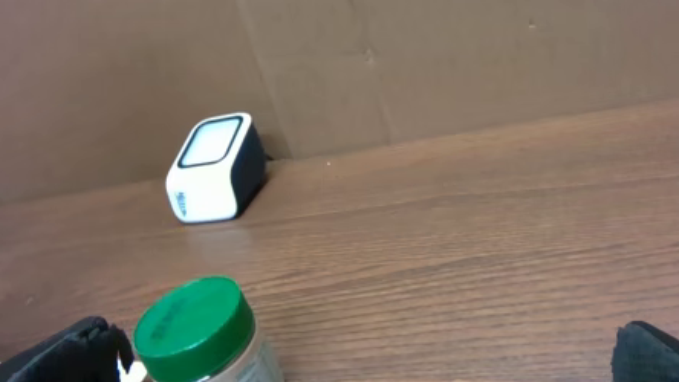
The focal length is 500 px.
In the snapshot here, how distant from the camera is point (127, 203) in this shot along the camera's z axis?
29.22 inches

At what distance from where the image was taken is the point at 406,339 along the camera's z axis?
351mm

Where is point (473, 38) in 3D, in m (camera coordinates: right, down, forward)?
(0.157, -0.178, 0.561)

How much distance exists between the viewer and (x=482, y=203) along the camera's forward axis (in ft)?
1.53

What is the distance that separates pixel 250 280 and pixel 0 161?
2.222 ft

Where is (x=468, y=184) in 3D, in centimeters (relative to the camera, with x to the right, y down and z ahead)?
(13.5, -0.7, 50.7)

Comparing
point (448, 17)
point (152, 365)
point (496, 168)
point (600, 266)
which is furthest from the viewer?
point (448, 17)

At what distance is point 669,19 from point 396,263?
39.3cm

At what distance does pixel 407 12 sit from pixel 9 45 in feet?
1.98

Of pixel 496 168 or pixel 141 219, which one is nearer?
pixel 496 168

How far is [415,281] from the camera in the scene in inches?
15.70

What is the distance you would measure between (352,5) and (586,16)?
0.27 m

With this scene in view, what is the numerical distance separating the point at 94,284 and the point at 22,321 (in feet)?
0.23

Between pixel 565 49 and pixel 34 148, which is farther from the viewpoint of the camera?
pixel 34 148

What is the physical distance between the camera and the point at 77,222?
2.426 feet

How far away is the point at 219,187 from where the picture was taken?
1.900ft

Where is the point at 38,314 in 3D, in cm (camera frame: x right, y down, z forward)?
(-30.5, 12.5, 53.6)

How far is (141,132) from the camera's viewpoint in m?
0.78

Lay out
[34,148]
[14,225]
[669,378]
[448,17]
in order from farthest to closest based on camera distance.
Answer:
1. [34,148]
2. [14,225]
3. [448,17]
4. [669,378]

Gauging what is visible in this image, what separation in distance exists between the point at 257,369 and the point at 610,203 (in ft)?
1.02

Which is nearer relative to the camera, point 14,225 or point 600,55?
point 600,55

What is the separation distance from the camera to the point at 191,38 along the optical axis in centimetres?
66.7

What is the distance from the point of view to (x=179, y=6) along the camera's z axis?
2.126ft
